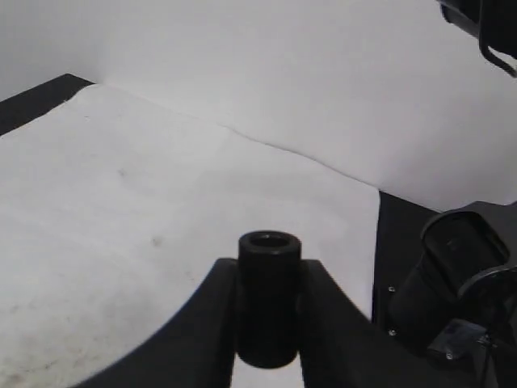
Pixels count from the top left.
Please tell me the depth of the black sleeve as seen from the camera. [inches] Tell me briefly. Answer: 4.0 in.
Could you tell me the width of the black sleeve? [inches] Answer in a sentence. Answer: I'd put it at 0.6 in.
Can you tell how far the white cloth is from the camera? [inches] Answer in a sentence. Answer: That's 21.8 in.
